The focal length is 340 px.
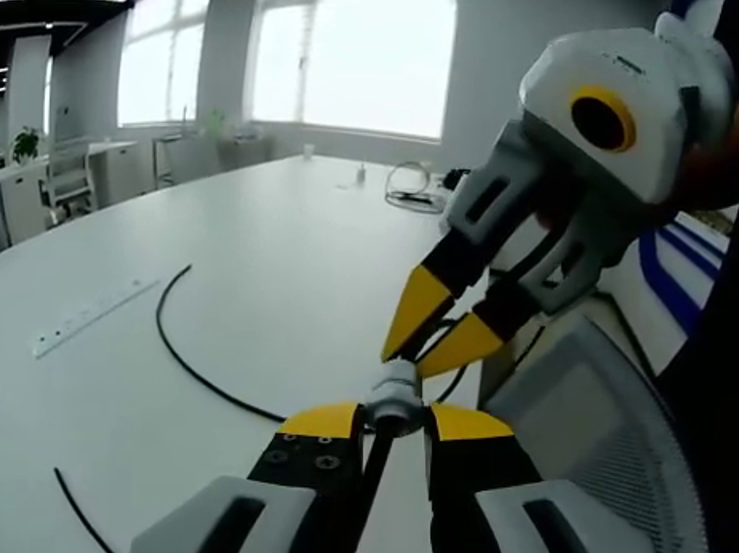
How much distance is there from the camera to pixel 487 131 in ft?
6.709

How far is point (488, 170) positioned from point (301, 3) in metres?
3.058

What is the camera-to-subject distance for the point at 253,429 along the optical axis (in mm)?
322

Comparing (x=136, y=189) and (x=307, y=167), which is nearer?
(x=307, y=167)

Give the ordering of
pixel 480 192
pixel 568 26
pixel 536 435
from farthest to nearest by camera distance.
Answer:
pixel 568 26 → pixel 536 435 → pixel 480 192

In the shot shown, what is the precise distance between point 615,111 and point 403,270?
623mm

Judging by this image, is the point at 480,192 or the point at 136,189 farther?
the point at 136,189

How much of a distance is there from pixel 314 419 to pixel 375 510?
228 millimetres

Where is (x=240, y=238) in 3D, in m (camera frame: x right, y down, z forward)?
(-0.312, -0.087, 0.772)

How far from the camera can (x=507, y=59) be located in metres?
1.777

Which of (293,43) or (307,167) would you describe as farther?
(293,43)

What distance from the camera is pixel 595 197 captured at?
12.8 cm

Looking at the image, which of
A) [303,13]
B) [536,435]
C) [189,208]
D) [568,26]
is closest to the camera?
[536,435]

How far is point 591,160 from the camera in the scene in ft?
0.364

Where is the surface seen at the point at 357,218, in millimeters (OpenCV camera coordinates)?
(-36, -173, 994)

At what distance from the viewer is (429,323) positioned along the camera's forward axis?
0.154 metres

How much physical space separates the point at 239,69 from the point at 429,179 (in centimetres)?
227.3

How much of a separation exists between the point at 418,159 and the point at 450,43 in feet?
2.954

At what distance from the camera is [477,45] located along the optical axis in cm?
181.1

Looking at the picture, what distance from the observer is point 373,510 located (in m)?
0.252

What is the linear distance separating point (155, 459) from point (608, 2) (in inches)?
115.41

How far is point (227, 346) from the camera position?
0.435 meters

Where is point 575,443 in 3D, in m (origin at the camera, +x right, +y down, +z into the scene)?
(0.181, 0.156, 0.236)
